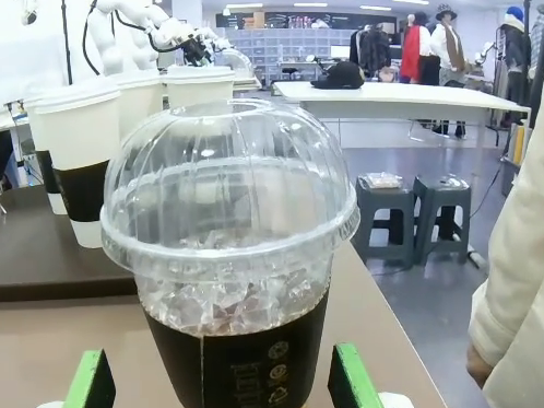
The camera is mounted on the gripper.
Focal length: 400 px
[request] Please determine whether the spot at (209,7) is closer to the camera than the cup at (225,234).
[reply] No.
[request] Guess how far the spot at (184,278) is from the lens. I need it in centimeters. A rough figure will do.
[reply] Approximately 11 cm.
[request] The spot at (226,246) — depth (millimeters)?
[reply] Approximately 113 mm.
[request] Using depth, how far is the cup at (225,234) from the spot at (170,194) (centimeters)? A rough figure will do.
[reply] Approximately 2 cm.
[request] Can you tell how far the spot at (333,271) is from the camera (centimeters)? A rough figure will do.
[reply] Approximately 37 cm.
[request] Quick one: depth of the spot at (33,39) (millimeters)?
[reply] Approximately 1915 mm.
